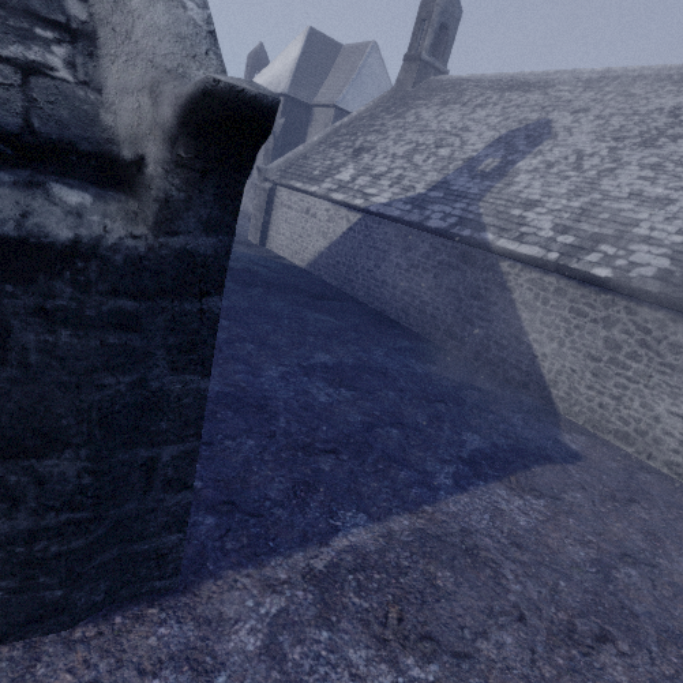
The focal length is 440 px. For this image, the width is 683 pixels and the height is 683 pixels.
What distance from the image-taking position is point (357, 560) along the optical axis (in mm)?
3875

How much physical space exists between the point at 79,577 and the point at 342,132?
69.3ft

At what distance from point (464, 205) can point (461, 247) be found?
5.15ft

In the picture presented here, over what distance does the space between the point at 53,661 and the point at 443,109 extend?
1981 cm

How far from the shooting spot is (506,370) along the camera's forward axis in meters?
10.4

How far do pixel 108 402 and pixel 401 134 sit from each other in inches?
710

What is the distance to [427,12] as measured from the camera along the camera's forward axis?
68.3 ft

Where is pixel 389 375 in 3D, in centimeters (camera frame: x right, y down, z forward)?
(97, 72, 875)

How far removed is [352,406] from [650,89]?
45.7 feet

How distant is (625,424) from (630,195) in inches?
209

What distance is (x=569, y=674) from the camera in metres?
3.29

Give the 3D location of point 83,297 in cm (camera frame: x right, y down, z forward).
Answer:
(-120, -19, 207)

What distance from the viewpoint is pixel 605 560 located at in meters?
4.81

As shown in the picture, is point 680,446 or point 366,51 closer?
point 680,446

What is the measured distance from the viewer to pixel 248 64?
40.4 m

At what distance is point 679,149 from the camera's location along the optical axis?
10.7 metres

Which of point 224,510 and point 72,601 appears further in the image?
point 224,510

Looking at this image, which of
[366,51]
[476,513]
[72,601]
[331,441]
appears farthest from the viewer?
[366,51]

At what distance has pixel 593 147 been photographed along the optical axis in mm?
12062

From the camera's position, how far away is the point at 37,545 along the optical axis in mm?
2409

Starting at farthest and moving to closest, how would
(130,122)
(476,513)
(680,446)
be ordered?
(680,446), (476,513), (130,122)

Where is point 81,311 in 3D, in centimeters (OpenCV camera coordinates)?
(-122, -13, 209)

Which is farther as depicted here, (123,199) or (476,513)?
(476,513)
